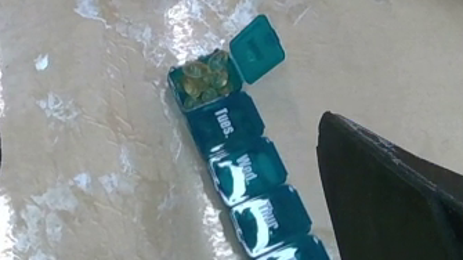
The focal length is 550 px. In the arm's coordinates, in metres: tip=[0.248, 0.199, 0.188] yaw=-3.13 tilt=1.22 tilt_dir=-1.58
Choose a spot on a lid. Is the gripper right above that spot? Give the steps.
Lid: pixel (257, 51)
Going straight down, the gripper lands at: (147, 194)
Error right in the image ≈ 0.060 m
Error up in the image ≈ 0.073 m
Image right, in the arm's axes = (cos(yaw), sin(yaw)) = (cos(-3.13), sin(-3.13)) = (-1.000, -0.012)
Image up, in the arm's axes = (-sin(yaw), cos(yaw)) = (0.012, -1.000)
Move = error right * image right + error up * image up = 0.060 * (-1.000, -0.012) + 0.073 * (0.012, -1.000) = (-0.059, -0.074) m
Target = tip + move = (0.248, 0.199) + (-0.059, -0.074) = (0.189, 0.125) m
Length of the move = sqrt((-0.059)^2 + (-0.074)^2) = 0.095 m
Lined up (within 0.02 m)? 0.095 >= 0.02, so no
